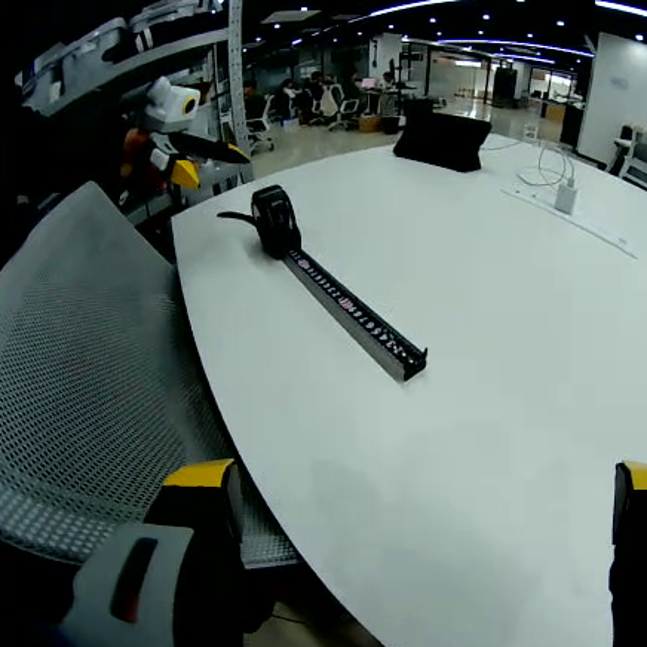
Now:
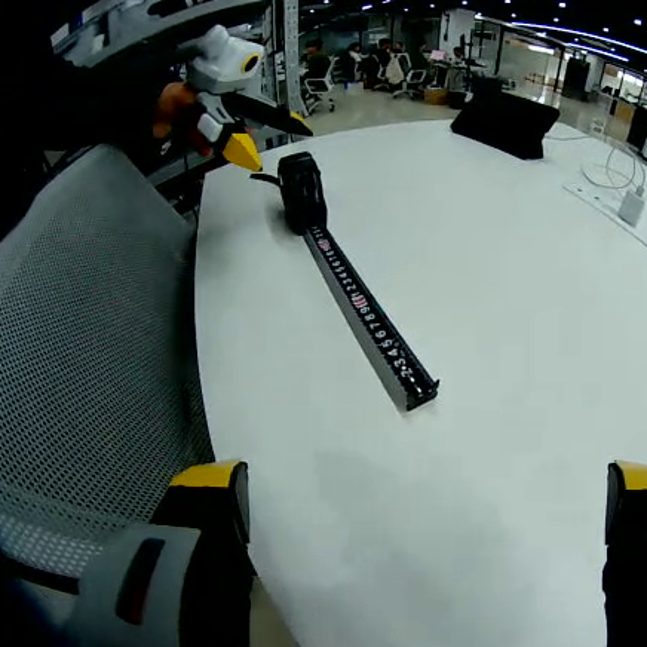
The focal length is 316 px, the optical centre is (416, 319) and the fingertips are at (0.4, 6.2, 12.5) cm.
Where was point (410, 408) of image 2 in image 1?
[407, 377]
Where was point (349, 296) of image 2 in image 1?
[336, 300]
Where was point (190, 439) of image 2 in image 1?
[202, 438]
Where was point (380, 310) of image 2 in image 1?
[365, 307]
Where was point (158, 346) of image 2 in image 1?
[161, 363]
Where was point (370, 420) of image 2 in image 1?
[369, 397]
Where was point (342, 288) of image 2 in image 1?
[328, 295]
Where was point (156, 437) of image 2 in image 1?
[173, 438]
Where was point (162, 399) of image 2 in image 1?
[173, 407]
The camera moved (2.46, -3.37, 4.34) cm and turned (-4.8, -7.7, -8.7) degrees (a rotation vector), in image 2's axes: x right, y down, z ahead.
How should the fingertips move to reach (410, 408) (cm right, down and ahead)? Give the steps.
In image 1: (407, 377)
Lens distortion: small
Without the rotation = (407, 377) rotated by (4.8, 7.7, 8.7) degrees = (443, 351)
Shift in y = 351 - 408 = -57 px
Pixels from centre = 351 - 319 = 32 px
Depth = (focal length × move down - pixels from centre × move ahead) / shift = (316 × (-3.37) - 32 × 4.34) / (-57) = (-1064.92 - 138.88) / (-57) = -1203.8 / (-57) = 21.1 cm
Right of the camera ≈ -0.4 cm
Down from the camera ≈ 6.1 cm
Offset = (right, down, depth) - fingertips = (-0.4, 6.1, 21.1) - (0.4, 6.2, 12.5) = (-0.8, -0.1, 8.6) cm
Between the fingers? no
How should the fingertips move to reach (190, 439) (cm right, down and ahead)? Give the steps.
In image 1: (202, 438)
Lens distortion: too large to triangulate
Estimated depth ≈ 19.6 cm
Right of the camera ≈ -18.5 cm
Down from the camera ≈ 9.9 cm
Offset = (right, down, depth) - fingertips = (-18.5, 9.9, 19.6) - (0.4, 6.2, 12.5) = (-18.9, 3.7, 7.1) cm
Between the fingers? no
